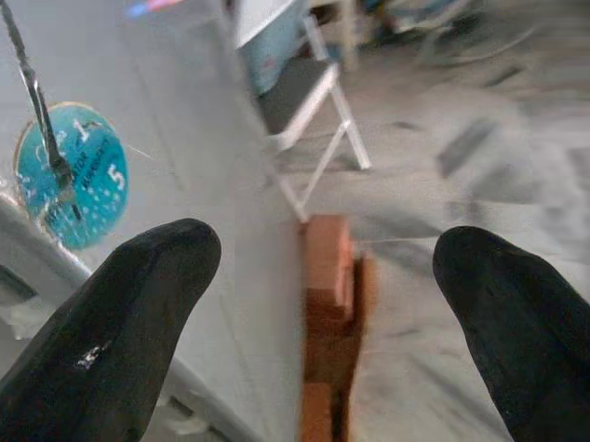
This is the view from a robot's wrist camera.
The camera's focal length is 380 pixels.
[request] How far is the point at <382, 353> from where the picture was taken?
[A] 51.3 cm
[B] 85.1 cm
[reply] [B]
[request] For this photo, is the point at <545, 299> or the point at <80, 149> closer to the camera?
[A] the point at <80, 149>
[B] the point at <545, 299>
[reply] [B]
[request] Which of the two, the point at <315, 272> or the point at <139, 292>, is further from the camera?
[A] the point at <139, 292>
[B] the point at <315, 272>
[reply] [B]
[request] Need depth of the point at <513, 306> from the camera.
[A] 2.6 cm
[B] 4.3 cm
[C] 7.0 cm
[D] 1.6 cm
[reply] [C]
